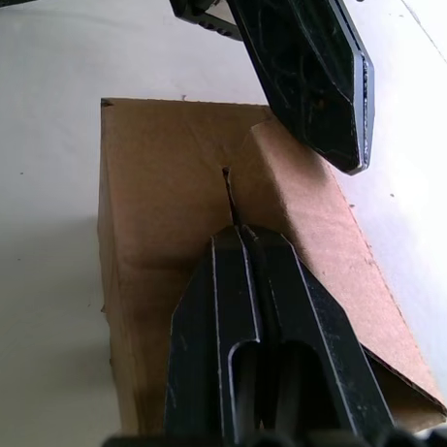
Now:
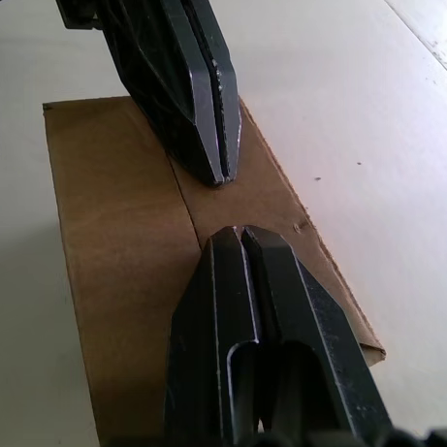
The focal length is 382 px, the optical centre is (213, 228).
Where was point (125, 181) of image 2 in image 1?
[188, 186]
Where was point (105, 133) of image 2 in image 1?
[169, 131]
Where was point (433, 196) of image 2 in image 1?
out of view
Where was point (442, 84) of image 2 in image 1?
out of view
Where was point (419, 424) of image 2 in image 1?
out of view
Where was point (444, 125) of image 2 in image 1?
out of view
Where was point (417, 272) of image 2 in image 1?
out of view
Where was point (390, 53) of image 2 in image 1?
[435, 82]
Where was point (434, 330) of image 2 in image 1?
out of view
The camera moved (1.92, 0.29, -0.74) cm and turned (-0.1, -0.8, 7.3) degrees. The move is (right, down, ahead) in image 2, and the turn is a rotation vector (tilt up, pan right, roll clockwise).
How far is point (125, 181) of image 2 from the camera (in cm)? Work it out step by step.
Match in image 1: (188, 186)
Lens distortion: small
Without the rotation = (188, 186) rotated by (0.1, 0.8, -7.3) degrees = (188, 189)
Shift in x = 188 - 125 = 63 px
Pixels from centre = 188 - 213 = -25 px
Depth = (focal length * move right - pixels from centre * move ahead) / shift = (382 * 1.92 - (-25) * (-0.74)) / 63 = (733.44 - 18.5) / 63 = 714.94 / 63 = 11.3 cm
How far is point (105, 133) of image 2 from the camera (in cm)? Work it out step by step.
Match in image 1: (169, 131)
Lens distortion: small
Without the rotation = (169, 131) rotated by (0.1, 0.8, -7.3) degrees = (162, 136)
Shift in x = 162 - 105 = 57 px
Pixels from centre = 162 - 213 = -51 px
Depth = (focal length * move right - pixels from centre * move ahead) / shift = (382 * 1.92 - (-51) * (-0.74)) / 57 = (733.44 - 37.74) / 57 = 695.7 / 57 = 12.2 cm
